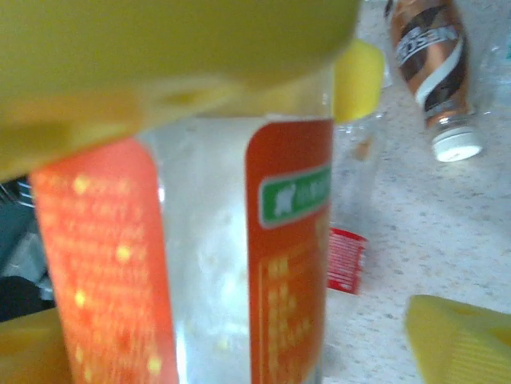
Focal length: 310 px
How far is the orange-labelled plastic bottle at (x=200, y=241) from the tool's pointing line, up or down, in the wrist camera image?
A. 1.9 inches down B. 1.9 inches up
B.
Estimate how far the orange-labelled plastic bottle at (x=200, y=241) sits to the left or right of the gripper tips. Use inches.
0.4 inches to the left
